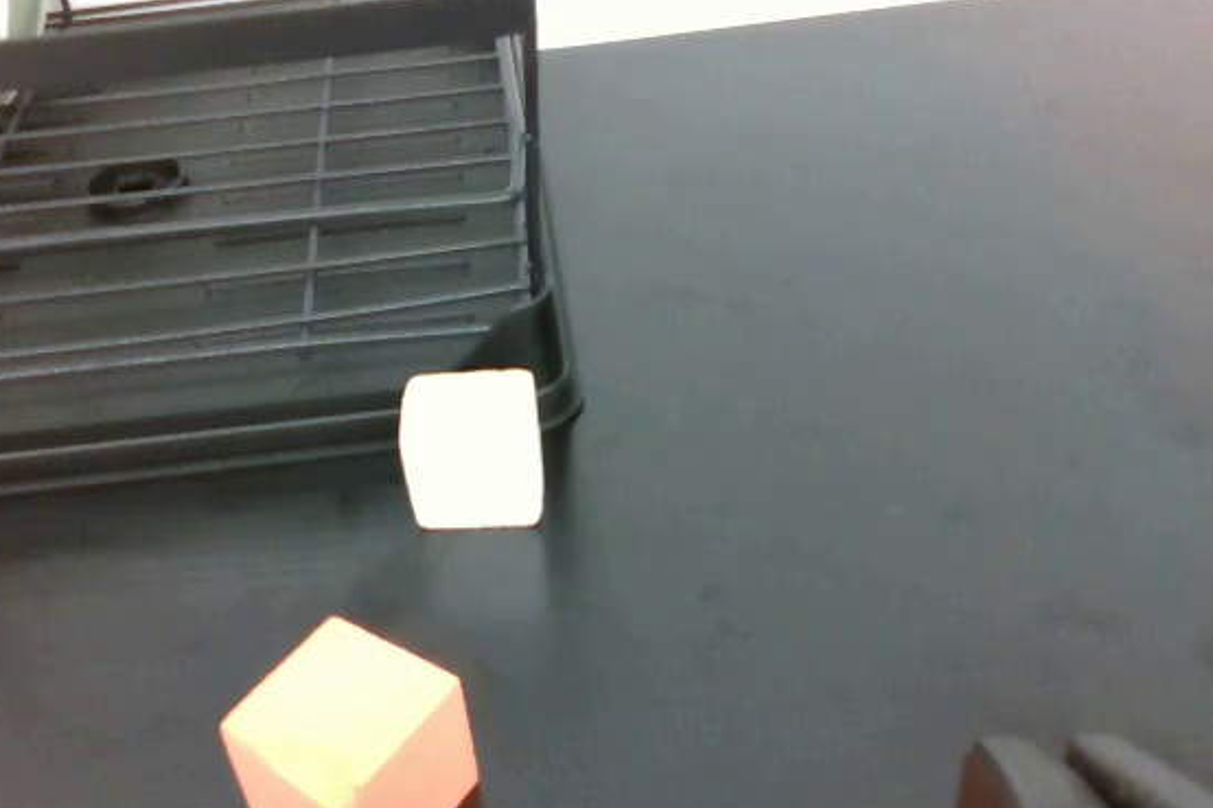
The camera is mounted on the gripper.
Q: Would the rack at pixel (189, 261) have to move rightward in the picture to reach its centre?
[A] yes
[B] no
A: [A] yes
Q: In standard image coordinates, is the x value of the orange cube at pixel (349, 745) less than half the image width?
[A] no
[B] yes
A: [B] yes
